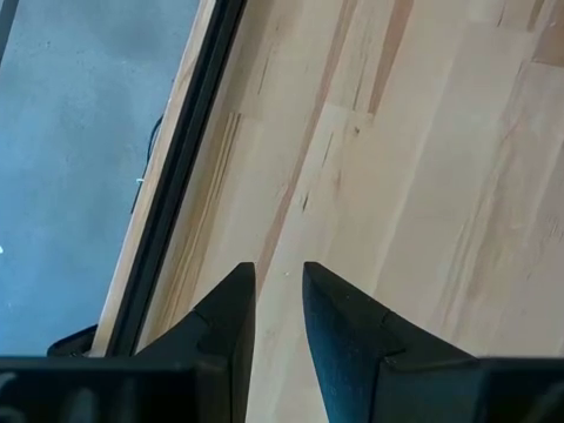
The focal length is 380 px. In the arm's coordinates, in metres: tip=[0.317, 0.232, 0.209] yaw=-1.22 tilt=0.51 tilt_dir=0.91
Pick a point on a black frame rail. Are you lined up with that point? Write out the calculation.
Black frame rail: pixel (168, 201)
Where the gripper would land: (337, 257)
Error right in the picture: about -0.150 m
Error up in the picture: about 0.052 m
Picture right, in the arm's axes = (cos(yaw), sin(yaw)) = (cos(-1.22), sin(-1.22)) = (0.344, -0.939)
Picture up, in the arm's axes = (-sin(yaw), cos(yaw)) = (0.939, 0.344)
Move = error right * picture right + error up * picture up = -0.150 * (0.344, -0.939) + 0.052 * (0.939, 0.344) = (-0.003, 0.159) m
New position = tip + move = (0.317, 0.232) + (-0.003, 0.159) = (0.314, 0.391) m
Length of the move = sqrt((-0.003)^2 + 0.159^2) = 0.159 m
Lined up (within 0.02 m)? 0.159 >= 0.02, so no
